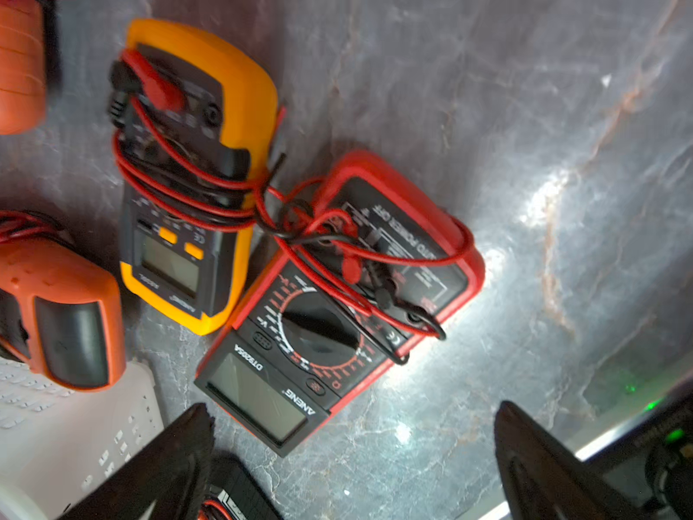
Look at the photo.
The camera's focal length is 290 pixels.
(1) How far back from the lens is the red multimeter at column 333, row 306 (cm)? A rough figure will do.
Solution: Around 15 cm
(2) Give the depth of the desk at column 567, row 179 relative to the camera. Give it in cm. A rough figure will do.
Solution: Around 14 cm
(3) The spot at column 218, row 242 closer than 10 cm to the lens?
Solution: No
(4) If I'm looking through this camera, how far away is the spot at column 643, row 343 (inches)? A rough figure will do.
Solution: Around 6 in
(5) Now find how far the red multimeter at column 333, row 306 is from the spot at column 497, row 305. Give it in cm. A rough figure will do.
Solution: Around 10 cm
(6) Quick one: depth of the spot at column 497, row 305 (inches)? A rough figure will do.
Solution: Around 7 in
